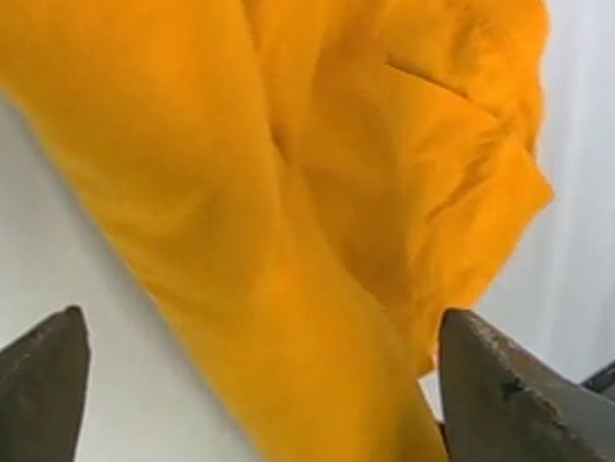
Of the two, the point at x=286, y=389 and the point at x=420, y=63, the one nearest the camera is the point at x=286, y=389.
Subtracting the depth of the point at x=173, y=250 from that of the point at x=497, y=299 gives 7.4in.
The scene depth at the point at x=281, y=265 is 8.2in.
The distance from the camera to the point at x=557, y=335 is 17.4in.
The scene depth at the point at x=191, y=416 is 10.2in.
